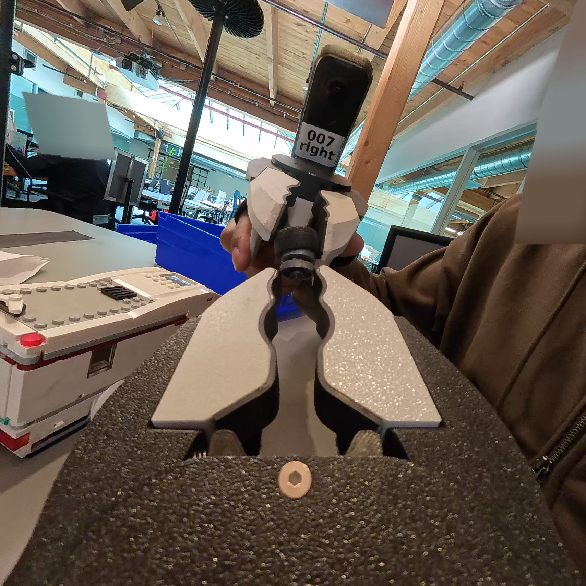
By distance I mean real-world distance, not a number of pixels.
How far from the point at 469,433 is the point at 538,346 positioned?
0.27 metres

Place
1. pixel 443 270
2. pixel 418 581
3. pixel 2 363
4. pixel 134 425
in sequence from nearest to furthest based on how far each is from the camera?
1. pixel 418 581
2. pixel 134 425
3. pixel 2 363
4. pixel 443 270

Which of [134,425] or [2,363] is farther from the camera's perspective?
[2,363]

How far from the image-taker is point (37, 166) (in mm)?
1737

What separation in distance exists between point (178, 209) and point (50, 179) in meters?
1.02

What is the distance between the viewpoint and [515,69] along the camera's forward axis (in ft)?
8.14

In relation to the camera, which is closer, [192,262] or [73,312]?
[73,312]

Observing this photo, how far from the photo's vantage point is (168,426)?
63mm

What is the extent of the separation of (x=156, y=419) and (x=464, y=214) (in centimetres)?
563.2

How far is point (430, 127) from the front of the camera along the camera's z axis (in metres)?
3.65

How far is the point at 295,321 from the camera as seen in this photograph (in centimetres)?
51.3

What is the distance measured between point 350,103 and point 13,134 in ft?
9.81

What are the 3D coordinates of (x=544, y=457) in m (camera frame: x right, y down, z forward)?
(0.197, 0.129, 0.214)

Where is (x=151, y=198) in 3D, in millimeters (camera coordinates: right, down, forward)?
(-1887, -1274, 3717)

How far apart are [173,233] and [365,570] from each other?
553 mm

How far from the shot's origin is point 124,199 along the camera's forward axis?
1.77m

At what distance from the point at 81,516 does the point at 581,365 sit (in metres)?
0.32

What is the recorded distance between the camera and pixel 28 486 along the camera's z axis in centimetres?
14.0

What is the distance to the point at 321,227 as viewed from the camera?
157mm

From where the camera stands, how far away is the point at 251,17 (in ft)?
4.41

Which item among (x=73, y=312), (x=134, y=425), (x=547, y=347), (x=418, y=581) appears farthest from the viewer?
(x=547, y=347)

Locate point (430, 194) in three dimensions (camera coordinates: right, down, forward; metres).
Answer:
(2.346, -1.689, 4.663)

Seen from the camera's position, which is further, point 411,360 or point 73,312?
point 73,312
